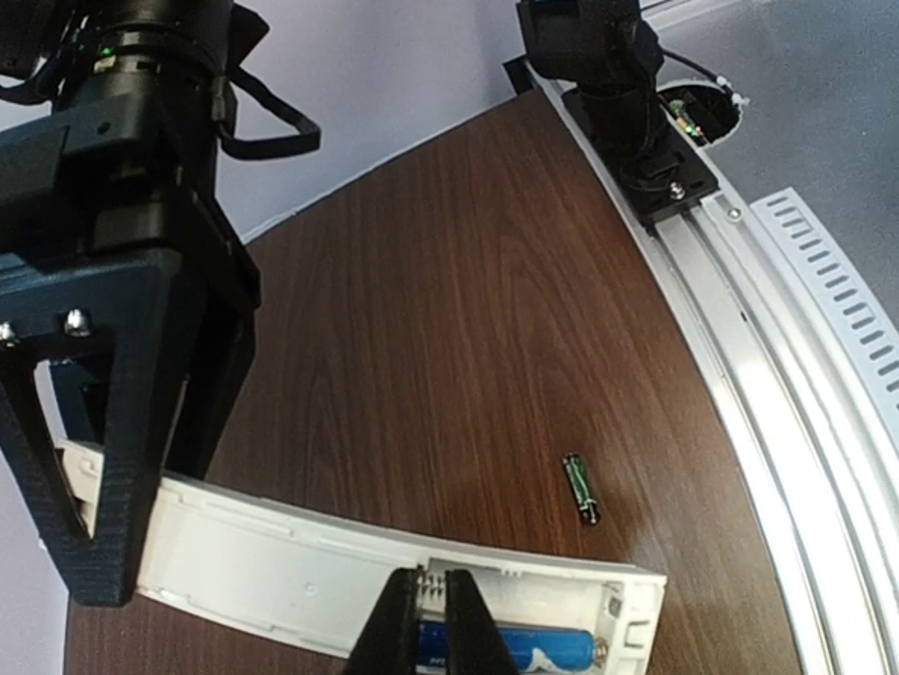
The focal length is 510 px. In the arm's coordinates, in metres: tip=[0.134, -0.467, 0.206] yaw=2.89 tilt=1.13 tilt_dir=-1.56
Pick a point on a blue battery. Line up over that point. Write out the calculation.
Blue battery: at (540, 651)
Going straight down, the gripper lands at: (442, 593)
Gap right in the image ~ 0.016 m
Gap up in the image ~ -0.013 m
Image right, in the arm's axes = (cos(yaw), sin(yaw)) = (cos(2.89), sin(2.89)) = (-0.969, 0.249)
Image up, in the arm's axes = (-sin(yaw), cos(yaw)) = (-0.249, -0.969)
Move = gap right * image right + gap up * image up = 0.016 * (-0.969, 0.249) + (-0.013) * (-0.249, -0.969) = (-0.012, 0.017) m
Target = tip + move = (0.134, -0.467) + (-0.012, 0.017) = (0.122, -0.450) m
Length of the move = sqrt((-0.012)**2 + 0.017**2) = 0.021 m
Lined up already (within 0.02 m)? 0.021 >= 0.02, so no
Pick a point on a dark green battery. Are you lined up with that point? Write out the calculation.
Dark green battery: at (573, 466)
Going straight down, the gripper lands at: (442, 593)
Gap right in the image ~ -0.009 m, after correcting for the viewing angle (in raw pixels, the point is right of the landing spot)
Gap up in the image ~ 0.090 m
Image right, in the arm's axes = (cos(yaw), sin(yaw)) = (cos(2.89), sin(2.89)) = (-0.969, 0.249)
Image up, in the arm's axes = (-sin(yaw), cos(yaw)) = (-0.249, -0.969)
Move = gap right * image right + gap up * image up = -0.009 * (-0.969, 0.249) + 0.090 * (-0.249, -0.969) = (-0.014, -0.089) m
Target = tip + move = (0.134, -0.467) + (-0.014, -0.089) = (0.120, -0.556) m
Length of the move = sqrt((-0.014)**2 + (-0.089)**2) = 0.090 m
Lined up (within 0.02 m)? 0.090 >= 0.02, so no
